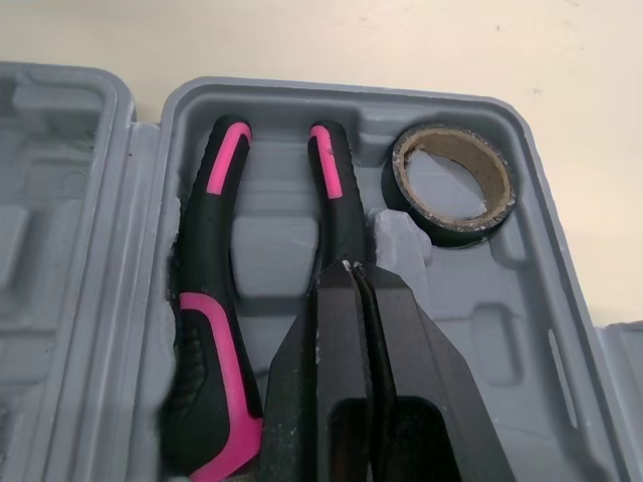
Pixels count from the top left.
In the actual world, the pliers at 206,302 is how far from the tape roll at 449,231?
74 mm.
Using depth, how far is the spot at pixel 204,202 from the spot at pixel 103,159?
30 mm.
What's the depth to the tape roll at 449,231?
121 mm.
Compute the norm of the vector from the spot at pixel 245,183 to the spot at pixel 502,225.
85 mm.
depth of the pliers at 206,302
99 mm.
